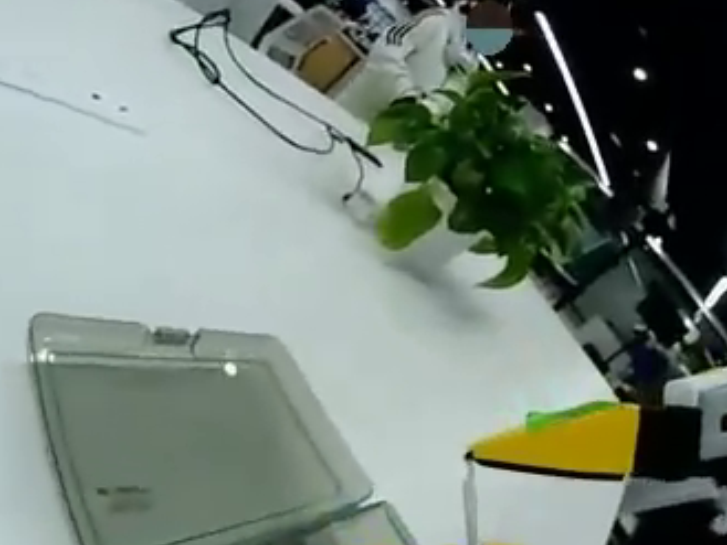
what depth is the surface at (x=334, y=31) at 271.2 cm
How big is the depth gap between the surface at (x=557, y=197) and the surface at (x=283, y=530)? 41.7 cm
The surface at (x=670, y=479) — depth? 9.9 cm
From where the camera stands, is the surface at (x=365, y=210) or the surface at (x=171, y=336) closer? The surface at (x=171, y=336)
